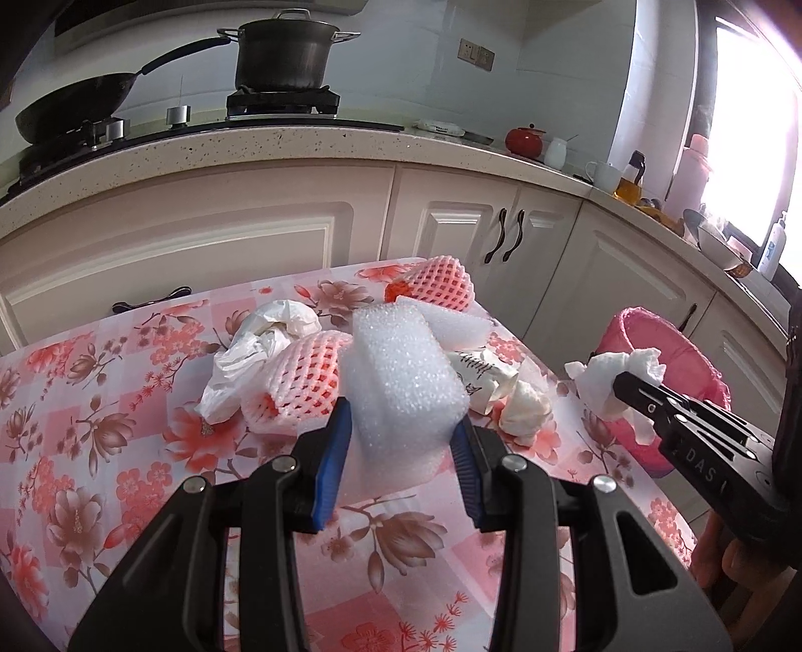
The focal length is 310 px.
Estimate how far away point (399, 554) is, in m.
0.168
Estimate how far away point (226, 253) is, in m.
0.353
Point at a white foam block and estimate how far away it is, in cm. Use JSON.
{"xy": [405, 392], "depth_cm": 10.3}
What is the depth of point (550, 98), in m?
0.812
